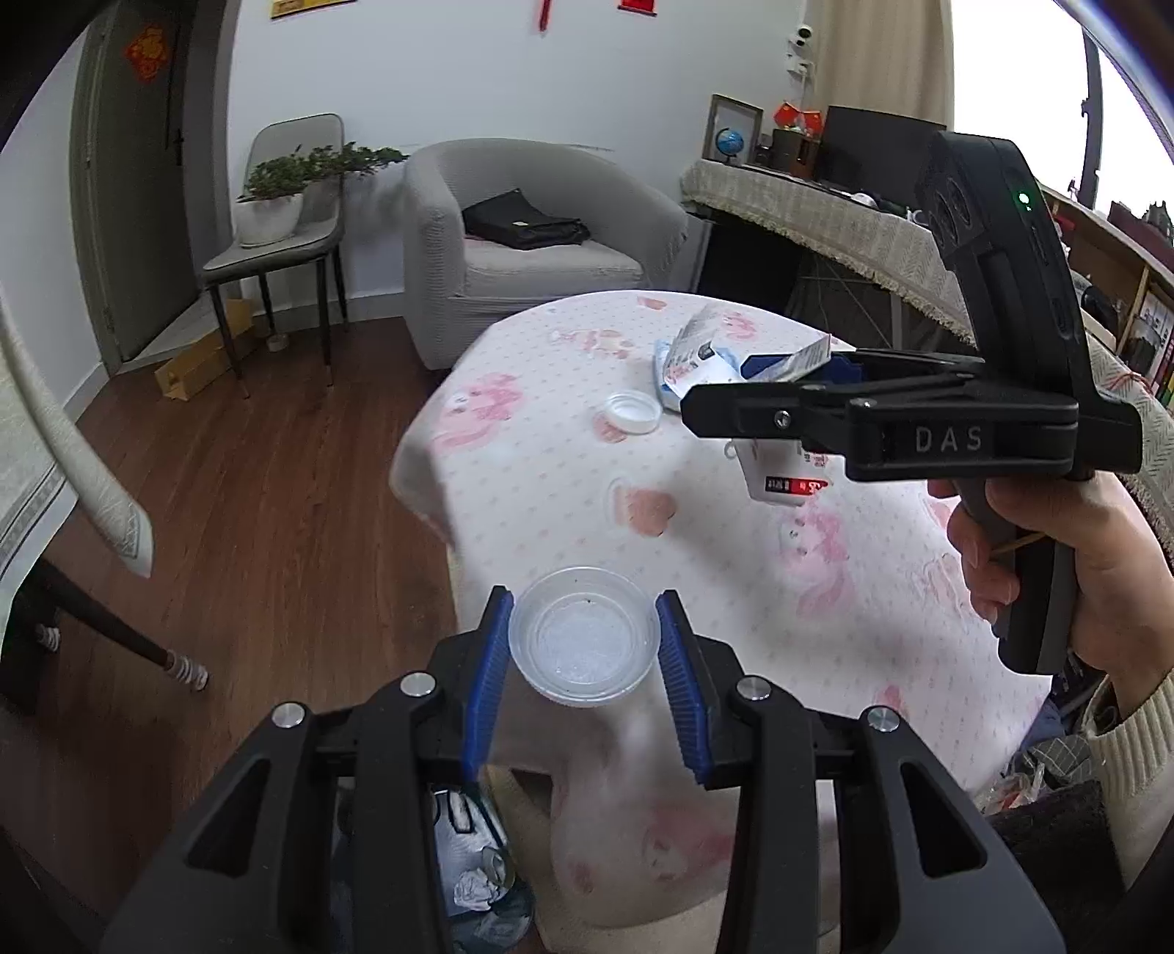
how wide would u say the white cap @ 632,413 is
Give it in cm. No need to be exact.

3

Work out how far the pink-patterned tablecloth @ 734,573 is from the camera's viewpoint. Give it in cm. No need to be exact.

18

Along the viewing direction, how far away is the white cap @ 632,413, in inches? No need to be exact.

10

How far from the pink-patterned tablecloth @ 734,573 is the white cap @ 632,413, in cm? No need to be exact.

11

